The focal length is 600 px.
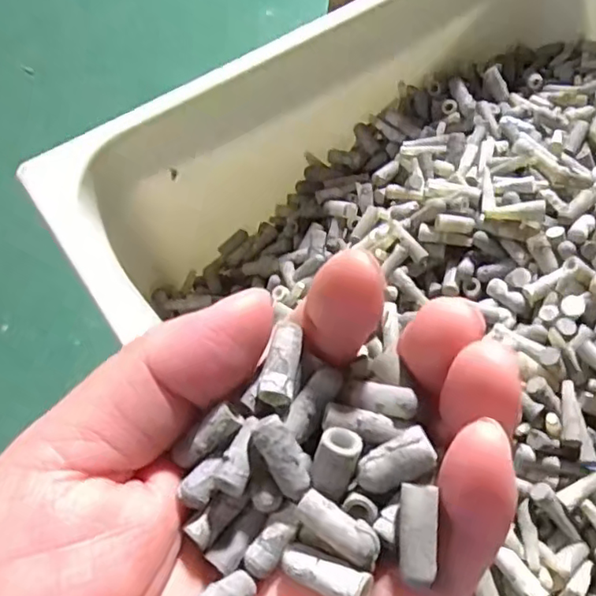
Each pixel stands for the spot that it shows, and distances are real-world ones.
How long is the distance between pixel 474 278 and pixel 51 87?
1.108 metres

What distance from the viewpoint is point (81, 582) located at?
0.099 meters

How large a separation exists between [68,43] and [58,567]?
4.149 ft

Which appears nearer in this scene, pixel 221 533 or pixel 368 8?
pixel 221 533

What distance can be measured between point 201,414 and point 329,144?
191 millimetres

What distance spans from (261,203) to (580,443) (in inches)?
6.57

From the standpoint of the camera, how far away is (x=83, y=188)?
207mm

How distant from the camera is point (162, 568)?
0.111m

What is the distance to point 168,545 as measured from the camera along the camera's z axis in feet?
0.370

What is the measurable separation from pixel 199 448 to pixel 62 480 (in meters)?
0.025

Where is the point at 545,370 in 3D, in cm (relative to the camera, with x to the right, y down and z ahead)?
(7.9, 2.3, 19.1)

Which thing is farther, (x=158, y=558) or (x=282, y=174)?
(x=282, y=174)

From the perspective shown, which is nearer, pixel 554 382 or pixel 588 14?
pixel 554 382

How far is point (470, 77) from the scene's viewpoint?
11.44 inches

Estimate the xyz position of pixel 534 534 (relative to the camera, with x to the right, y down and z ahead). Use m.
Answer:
(0.069, 0.069, 0.176)

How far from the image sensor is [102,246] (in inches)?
8.55

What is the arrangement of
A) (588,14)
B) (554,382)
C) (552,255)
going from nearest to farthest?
(554,382) → (552,255) → (588,14)

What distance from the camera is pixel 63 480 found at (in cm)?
10.7

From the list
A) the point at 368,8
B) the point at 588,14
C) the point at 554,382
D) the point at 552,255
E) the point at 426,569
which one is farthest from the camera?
the point at 588,14

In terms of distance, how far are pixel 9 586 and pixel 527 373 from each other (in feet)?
0.502

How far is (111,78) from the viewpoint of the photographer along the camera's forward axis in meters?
1.243

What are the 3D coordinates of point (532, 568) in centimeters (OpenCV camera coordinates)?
(6.6, 7.6, 17.1)

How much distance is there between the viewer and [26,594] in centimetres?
9.6
